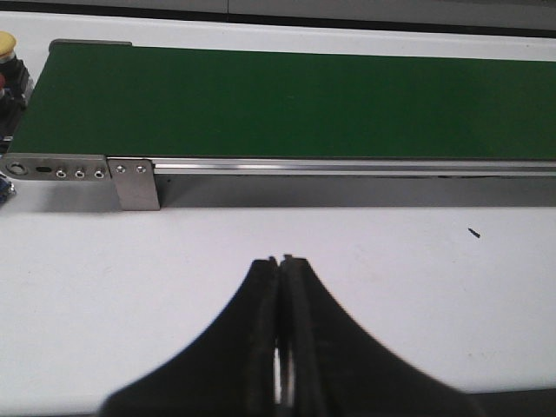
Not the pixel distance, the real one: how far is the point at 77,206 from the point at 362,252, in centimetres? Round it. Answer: 26 cm
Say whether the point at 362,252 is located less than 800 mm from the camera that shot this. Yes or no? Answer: yes
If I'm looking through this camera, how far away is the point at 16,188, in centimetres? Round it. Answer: 40 cm
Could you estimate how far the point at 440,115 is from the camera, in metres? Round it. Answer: 0.41 m
